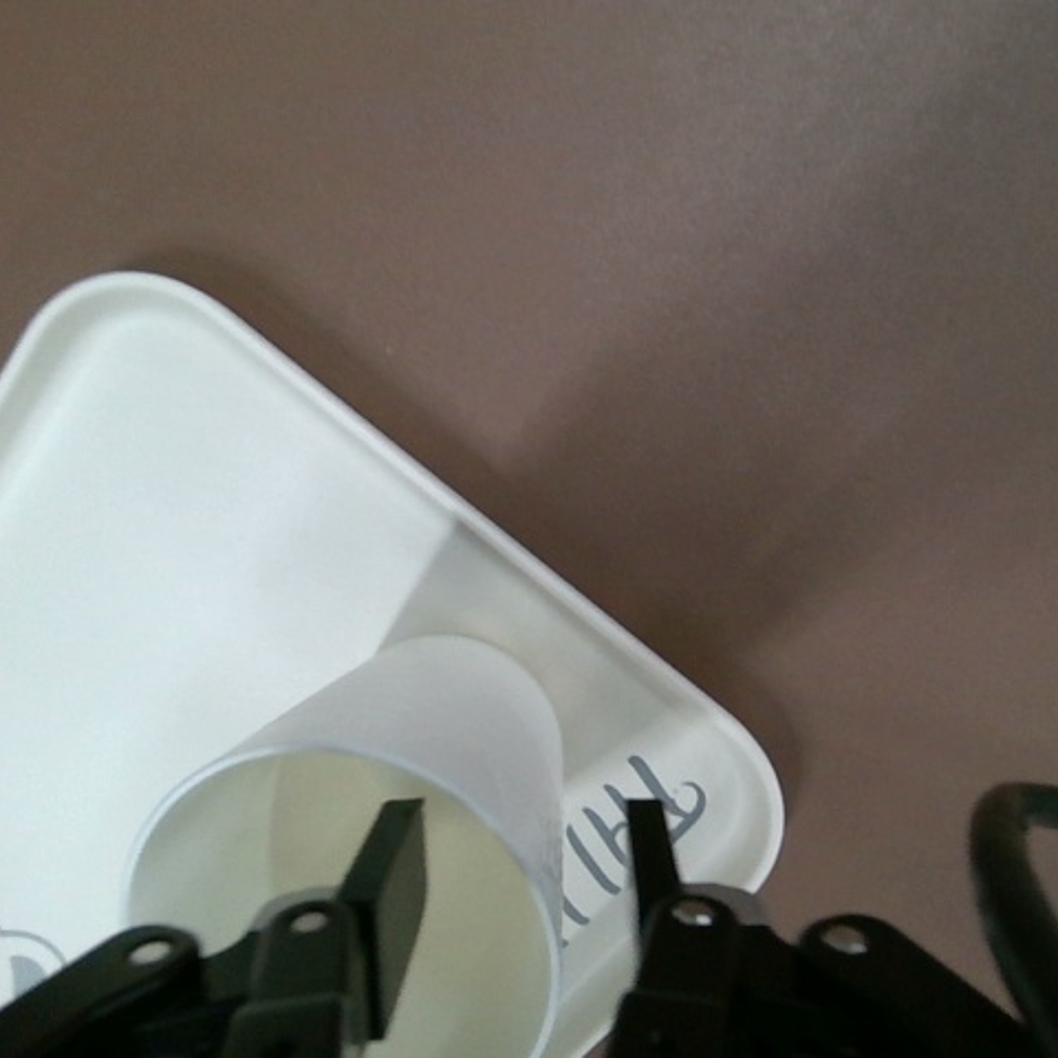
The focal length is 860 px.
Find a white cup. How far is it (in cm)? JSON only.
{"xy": [437, 721], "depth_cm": 16.0}
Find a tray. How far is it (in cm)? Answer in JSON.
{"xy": [164, 538], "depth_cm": 21.8}
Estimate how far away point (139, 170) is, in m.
0.203
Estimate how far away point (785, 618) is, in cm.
21.2
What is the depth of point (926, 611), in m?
0.208
